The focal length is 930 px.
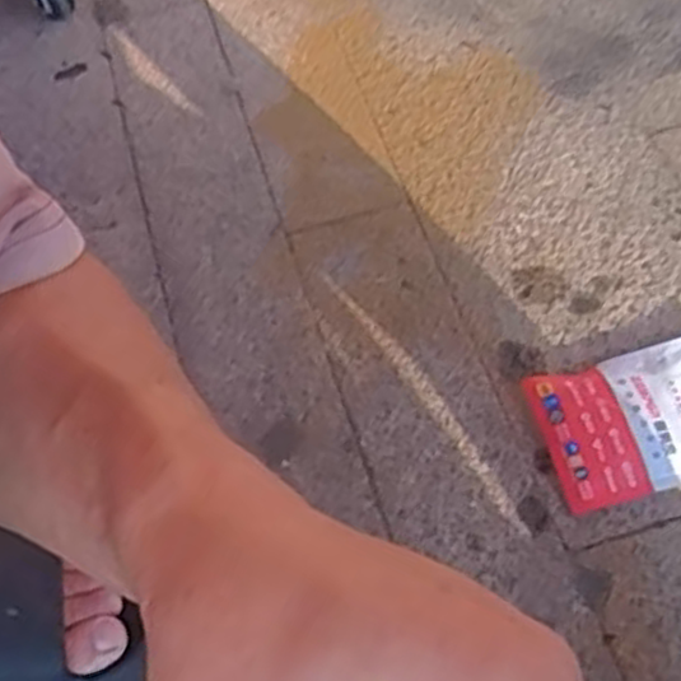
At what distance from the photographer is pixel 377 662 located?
16.4cm

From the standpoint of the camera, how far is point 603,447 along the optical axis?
58.2 centimetres

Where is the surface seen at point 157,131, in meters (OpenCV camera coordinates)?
(-0.150, -0.170, 0.768)

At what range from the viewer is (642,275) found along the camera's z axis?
662mm

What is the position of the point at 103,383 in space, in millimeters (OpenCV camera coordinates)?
(-63, 12, 251)

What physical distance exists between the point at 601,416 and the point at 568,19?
38.6cm

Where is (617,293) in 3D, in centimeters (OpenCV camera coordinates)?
(19.5, -3.3, 65.4)

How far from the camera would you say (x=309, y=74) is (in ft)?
2.61

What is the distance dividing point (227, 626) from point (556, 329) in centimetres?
50.5

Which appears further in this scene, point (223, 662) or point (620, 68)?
point (620, 68)

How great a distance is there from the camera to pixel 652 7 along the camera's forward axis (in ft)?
2.63

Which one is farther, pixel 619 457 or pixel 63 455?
pixel 619 457

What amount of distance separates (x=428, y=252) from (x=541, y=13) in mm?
276

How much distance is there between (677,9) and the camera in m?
0.80

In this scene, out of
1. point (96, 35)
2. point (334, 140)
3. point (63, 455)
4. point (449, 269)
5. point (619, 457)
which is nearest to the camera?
point (63, 455)

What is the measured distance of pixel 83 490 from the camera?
0.772 feet

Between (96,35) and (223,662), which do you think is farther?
(96,35)

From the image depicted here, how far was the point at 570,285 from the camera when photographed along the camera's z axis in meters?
0.66

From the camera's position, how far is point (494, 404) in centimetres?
61.6

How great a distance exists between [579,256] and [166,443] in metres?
0.51

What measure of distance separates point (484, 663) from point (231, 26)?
762 mm

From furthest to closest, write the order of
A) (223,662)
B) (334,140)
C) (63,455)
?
(334,140), (63,455), (223,662)

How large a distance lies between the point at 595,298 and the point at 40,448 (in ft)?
1.57
